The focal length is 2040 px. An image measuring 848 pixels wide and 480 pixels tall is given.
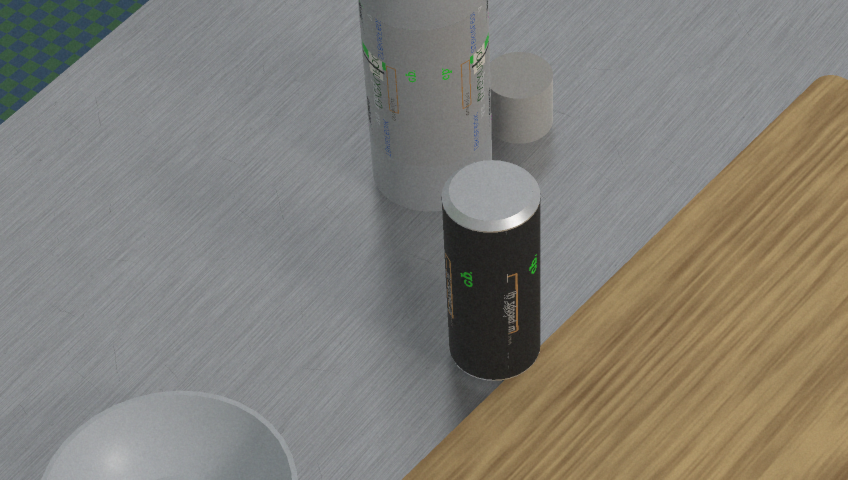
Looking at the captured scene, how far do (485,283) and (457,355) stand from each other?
0.08 metres

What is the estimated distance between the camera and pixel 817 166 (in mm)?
1282

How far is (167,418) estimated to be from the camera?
3.725 feet

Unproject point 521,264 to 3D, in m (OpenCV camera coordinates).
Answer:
(0.053, 0.013, 1.106)

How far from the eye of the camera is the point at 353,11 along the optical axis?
55.20 inches

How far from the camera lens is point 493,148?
1306 millimetres

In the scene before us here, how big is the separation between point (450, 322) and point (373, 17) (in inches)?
7.08

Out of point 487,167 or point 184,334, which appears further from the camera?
point 184,334

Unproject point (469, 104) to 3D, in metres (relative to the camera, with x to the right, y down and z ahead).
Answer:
(0.027, -0.081, 1.217)

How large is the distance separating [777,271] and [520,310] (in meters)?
0.18

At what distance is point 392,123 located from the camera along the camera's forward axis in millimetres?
1224

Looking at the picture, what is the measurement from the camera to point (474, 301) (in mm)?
1124

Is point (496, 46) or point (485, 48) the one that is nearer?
point (485, 48)

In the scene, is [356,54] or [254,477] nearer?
[254,477]

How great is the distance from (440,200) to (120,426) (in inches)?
10.11

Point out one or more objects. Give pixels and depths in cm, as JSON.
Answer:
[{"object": "cylinder", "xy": [521, 97], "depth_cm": 128.0}]

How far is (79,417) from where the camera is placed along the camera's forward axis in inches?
46.17

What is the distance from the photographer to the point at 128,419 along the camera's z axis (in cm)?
113.1
